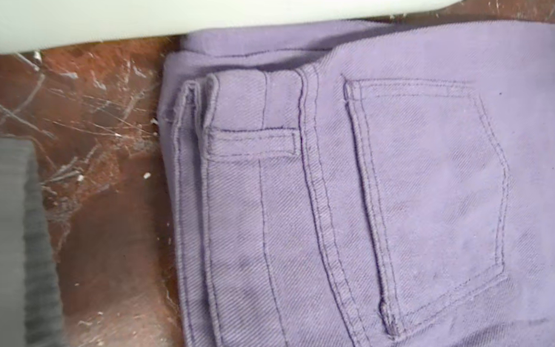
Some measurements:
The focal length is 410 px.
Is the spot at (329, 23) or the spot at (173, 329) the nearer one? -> The spot at (173, 329).
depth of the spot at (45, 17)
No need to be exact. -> 134 mm.
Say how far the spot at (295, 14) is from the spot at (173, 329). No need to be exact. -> 155 mm.
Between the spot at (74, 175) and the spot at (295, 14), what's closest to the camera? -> The spot at (74, 175).
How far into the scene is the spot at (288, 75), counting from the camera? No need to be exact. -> 202 mm.
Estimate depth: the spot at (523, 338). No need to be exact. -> 265 mm.
